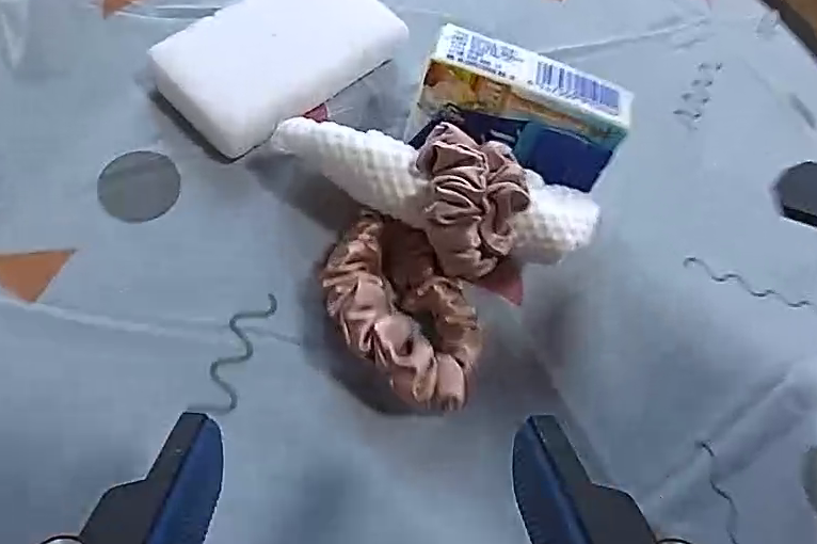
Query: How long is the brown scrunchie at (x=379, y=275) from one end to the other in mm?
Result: Somewhere around 65 mm.
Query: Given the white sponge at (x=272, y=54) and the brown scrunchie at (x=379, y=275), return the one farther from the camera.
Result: Looks like the white sponge.
